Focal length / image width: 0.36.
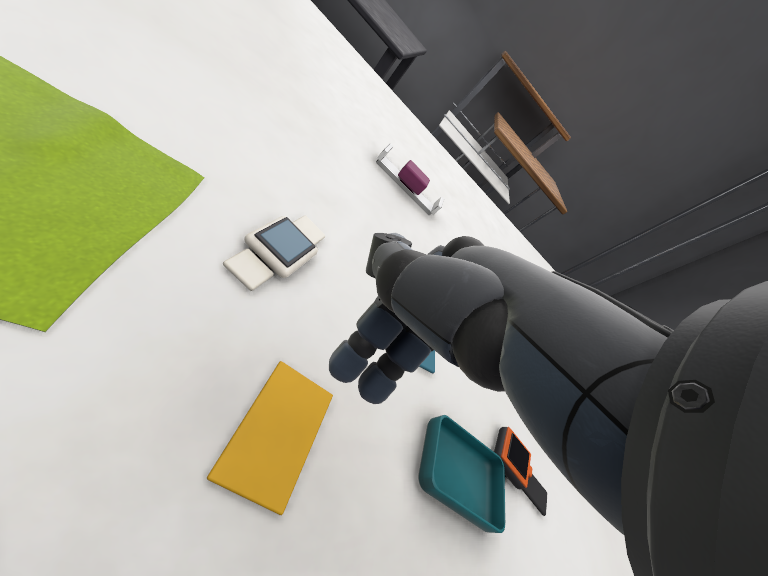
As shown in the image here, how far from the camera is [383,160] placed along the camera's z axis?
49.9cm

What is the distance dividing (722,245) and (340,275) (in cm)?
317.0

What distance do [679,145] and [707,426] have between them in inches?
110.59

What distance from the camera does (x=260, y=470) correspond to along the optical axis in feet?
0.61

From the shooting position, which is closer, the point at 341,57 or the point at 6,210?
the point at 6,210

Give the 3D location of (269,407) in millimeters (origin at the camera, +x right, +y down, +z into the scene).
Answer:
(-79, 83, 207)

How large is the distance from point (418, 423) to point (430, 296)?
0.804ft

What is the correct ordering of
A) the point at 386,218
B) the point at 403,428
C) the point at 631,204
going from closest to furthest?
the point at 403,428 → the point at 386,218 → the point at 631,204

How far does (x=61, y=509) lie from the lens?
13.4 cm

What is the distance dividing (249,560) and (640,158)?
2780mm

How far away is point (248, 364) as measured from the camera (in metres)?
0.21

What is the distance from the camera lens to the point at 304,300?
273 millimetres

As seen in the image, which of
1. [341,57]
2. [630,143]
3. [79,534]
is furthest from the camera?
[630,143]

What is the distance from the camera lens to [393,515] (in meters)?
0.23

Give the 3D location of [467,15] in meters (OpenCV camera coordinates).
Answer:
(0.509, -1.661, 1.820)

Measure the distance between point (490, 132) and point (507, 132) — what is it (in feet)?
2.14

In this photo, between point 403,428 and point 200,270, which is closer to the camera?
point 200,270

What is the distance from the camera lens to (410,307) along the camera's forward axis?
8.7 centimetres

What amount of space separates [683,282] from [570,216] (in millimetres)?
959

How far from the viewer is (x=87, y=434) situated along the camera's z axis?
15.0 centimetres

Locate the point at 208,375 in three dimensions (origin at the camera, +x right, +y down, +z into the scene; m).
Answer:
(-0.115, 0.057, 0.196)

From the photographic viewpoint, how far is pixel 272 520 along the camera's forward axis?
0.18 meters

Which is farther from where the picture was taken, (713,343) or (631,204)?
(631,204)
